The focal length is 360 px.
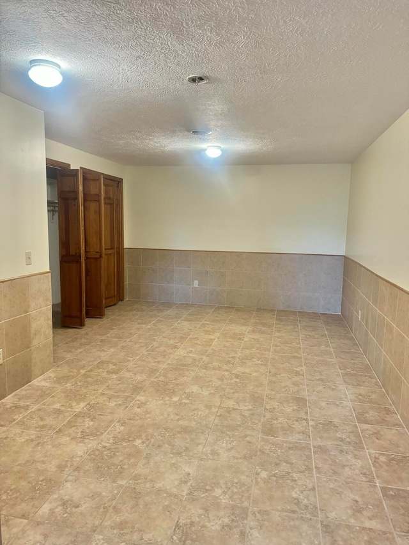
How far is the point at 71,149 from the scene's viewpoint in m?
4.68

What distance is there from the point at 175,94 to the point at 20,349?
7.80ft

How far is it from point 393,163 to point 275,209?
2.67m

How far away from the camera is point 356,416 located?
2648mm

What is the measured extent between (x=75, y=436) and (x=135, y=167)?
4.83 meters

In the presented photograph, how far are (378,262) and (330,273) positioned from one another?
7.06 ft

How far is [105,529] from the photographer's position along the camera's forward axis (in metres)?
1.63

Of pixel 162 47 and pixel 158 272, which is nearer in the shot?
pixel 162 47

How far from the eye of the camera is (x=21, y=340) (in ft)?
9.83

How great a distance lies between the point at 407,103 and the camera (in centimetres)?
272

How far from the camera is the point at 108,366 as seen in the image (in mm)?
3494

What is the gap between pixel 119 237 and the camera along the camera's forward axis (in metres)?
6.20

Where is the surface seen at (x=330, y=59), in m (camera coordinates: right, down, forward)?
(0.72, -1.22, 2.06)

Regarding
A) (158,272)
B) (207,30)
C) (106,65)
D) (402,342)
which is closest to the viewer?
(207,30)

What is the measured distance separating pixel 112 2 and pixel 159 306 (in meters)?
4.81

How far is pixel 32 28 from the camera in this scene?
178cm

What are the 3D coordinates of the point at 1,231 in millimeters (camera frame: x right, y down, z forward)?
(-1536, -310, 2729)

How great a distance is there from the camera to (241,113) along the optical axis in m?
3.11

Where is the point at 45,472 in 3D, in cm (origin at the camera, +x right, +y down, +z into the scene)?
(-89, 111, 201)

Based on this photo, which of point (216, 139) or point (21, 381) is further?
point (216, 139)

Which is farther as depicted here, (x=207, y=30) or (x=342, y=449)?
(x=342, y=449)

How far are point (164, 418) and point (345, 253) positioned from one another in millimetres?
4114

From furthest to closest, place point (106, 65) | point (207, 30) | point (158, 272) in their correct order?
point (158, 272), point (106, 65), point (207, 30)
